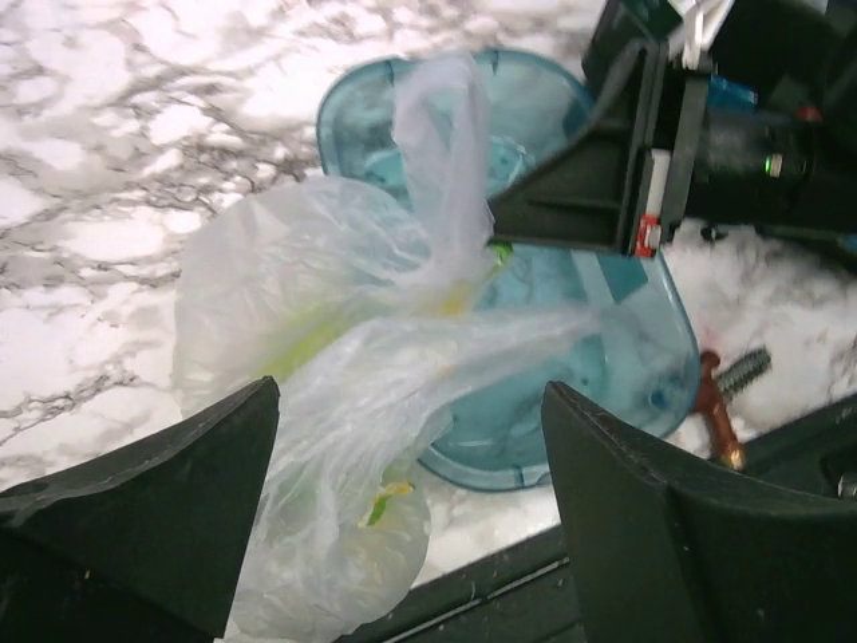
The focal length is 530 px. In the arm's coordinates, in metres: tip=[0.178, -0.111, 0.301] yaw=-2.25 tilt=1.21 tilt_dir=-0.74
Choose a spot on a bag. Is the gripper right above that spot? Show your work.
Bag: at (295, 268)
Spot straight below the gripper: (380, 441)
Offset right in the picture ≈ -0.051 m
Offset up in the picture ≈ 0.100 m
Picture right, in the arm's axes = (cos(yaw), sin(yaw)) = (cos(-2.25), sin(-2.25)) = (-0.628, -0.778)
Picture up, in the arm's axes = (-sin(yaw), cos(yaw)) = (0.778, -0.628)
Move = offset right × picture right + offset up × picture up = -0.051 × (-0.628, -0.778) + 0.100 × (0.778, -0.628) = (0.110, -0.023) m
Goal = tip + move = (0.178, -0.111) + (0.110, -0.023) = (0.288, -0.134) m
Length of the move = √(0.110² + (-0.023)²) = 0.112 m
Lined up (within 0.02 m)? 0.112 ≥ 0.02, so no
